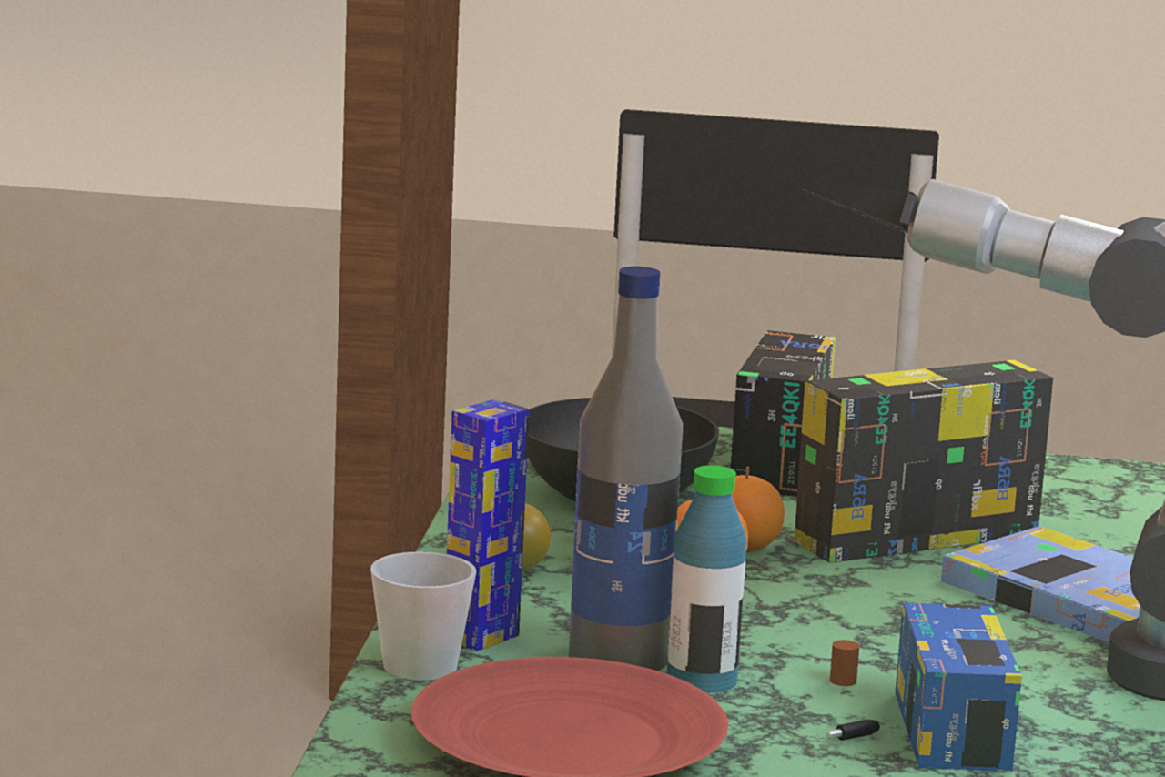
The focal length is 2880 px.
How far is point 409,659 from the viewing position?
6.913 feet

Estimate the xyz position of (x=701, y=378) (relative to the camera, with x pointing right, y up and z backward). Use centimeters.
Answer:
(23.5, 1.9, -569.0)

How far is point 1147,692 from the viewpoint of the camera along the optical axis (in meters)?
2.144

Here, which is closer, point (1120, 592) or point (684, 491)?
point (1120, 592)

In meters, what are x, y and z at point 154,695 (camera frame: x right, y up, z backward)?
(-0.596, -0.427, -4.005)

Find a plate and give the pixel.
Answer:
(569, 718)

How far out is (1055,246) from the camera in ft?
6.831

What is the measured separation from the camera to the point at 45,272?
6.254 m

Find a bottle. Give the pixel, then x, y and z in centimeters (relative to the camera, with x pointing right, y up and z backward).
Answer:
[627, 494], at (3.3, -7.7, -210.0)

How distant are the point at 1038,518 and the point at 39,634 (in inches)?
82.56

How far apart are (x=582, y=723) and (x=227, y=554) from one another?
259.8 cm

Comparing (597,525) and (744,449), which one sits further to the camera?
(744,449)

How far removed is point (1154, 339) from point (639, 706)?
427.1 cm

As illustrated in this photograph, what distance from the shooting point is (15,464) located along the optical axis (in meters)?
4.963

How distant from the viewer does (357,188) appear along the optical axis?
3808mm

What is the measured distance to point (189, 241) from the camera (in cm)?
659.2

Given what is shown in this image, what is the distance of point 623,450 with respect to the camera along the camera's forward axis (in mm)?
2091

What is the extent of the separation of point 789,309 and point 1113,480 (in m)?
3.599

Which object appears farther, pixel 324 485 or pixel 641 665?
pixel 324 485
